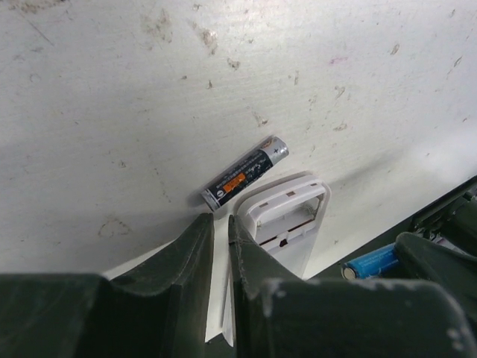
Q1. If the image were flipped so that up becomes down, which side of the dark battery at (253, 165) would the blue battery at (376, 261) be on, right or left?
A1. right

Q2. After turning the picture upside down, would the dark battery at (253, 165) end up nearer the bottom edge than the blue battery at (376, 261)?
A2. yes

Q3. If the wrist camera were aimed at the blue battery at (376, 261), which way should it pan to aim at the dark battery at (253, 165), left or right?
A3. left

